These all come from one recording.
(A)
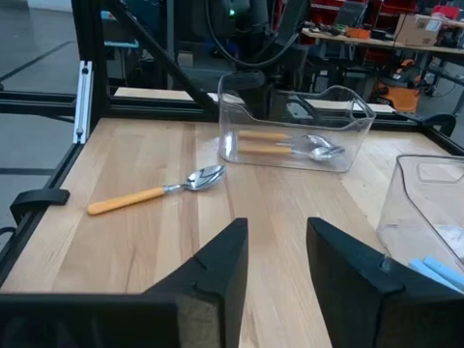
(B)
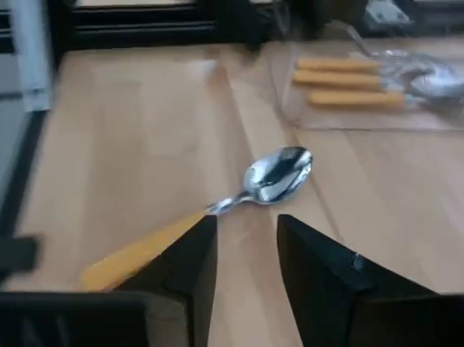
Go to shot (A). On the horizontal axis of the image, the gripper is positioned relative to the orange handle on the right.
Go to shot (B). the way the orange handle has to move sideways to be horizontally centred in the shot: left.
